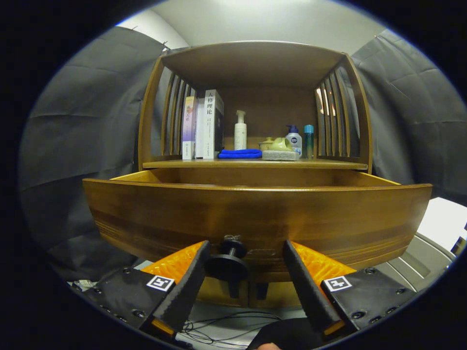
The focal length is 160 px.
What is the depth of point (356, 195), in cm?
13.1
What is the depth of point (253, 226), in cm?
14.2
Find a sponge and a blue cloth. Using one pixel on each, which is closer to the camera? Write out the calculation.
Sponge: at (270, 154), depth ≈ 32.9 cm
Blue cloth: at (244, 153), depth ≈ 49.0 cm
Depths: 32.9 < 49.0
Closer to the camera: sponge
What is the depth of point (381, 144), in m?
0.80
